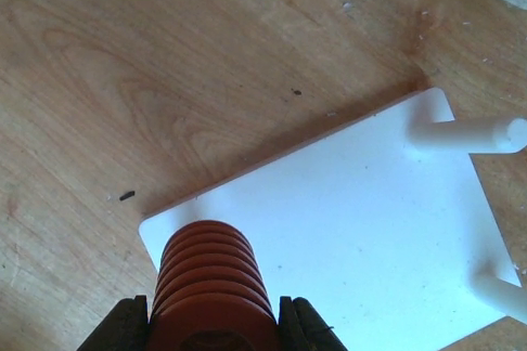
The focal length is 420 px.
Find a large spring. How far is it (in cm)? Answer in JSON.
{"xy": [209, 306], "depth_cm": 8.4}
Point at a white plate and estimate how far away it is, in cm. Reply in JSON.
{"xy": [367, 231], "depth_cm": 20.7}
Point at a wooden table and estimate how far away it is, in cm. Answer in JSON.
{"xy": [75, 67], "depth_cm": 20.2}
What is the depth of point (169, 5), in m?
0.204
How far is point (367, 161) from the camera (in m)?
0.204
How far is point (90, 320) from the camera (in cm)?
20.7
